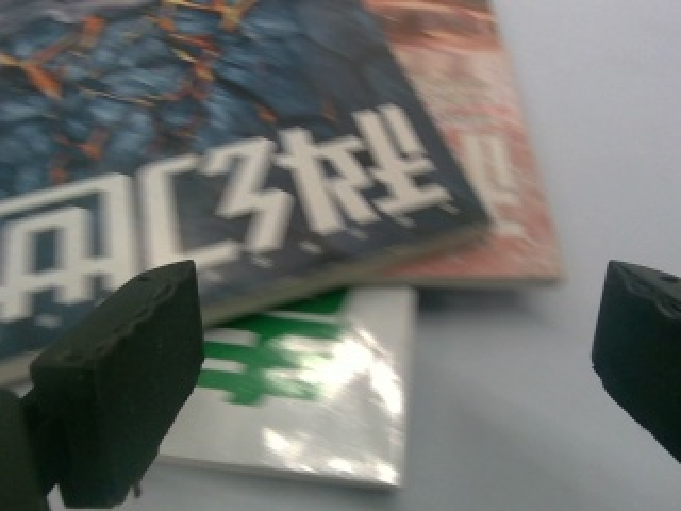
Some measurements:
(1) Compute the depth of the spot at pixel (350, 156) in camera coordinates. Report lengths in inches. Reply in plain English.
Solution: In this image, the depth of the spot at pixel (350, 156) is roughly 5.5 in.
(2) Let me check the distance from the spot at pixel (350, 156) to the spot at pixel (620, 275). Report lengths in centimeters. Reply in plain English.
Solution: Straight-line distance, the spot at pixel (350, 156) to the spot at pixel (620, 275): 8.5 cm.
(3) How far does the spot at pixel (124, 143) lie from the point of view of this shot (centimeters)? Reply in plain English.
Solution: The estimated depth of the spot at pixel (124, 143) from the camera is 14.7 cm.
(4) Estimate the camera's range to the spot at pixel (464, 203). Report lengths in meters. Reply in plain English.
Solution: The range from the camera to the spot at pixel (464, 203) is 0.129 m.
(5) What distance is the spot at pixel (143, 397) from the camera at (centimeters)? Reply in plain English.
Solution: The z-distance from the camera to the spot at pixel (143, 397) is 7.0 cm.
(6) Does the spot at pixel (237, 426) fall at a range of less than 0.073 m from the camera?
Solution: nope
